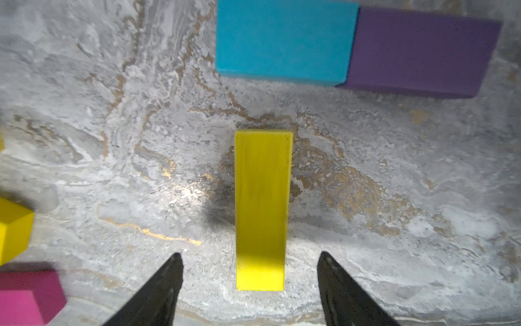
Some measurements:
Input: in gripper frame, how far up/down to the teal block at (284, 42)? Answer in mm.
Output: up by 95
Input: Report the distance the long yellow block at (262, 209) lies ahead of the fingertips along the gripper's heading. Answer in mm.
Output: 10
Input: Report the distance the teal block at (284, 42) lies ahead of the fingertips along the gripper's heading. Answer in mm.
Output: 33
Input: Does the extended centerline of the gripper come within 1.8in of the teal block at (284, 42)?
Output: no
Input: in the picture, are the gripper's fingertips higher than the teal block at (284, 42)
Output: no
